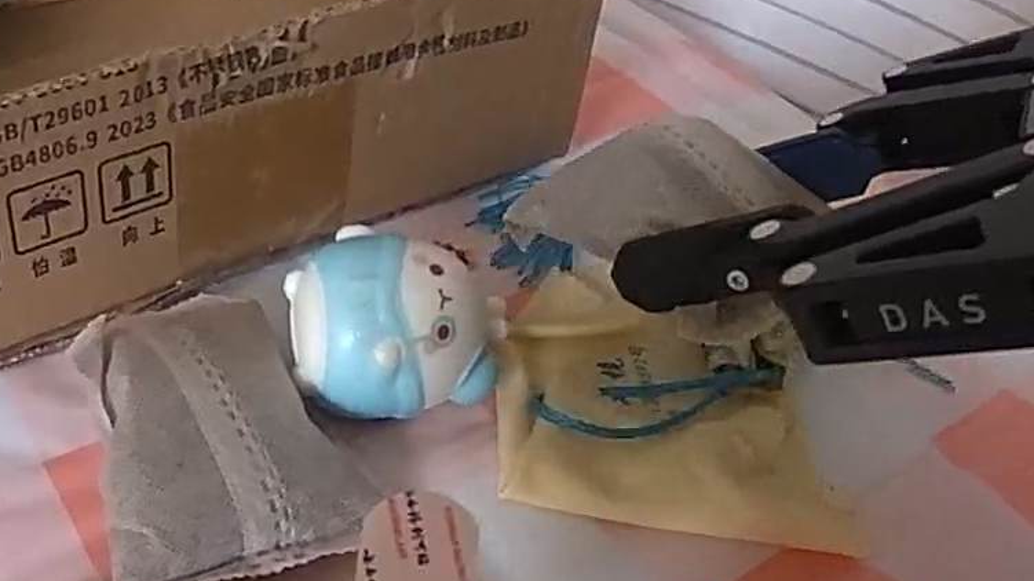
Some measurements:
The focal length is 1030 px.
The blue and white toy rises 4 cm from the table.
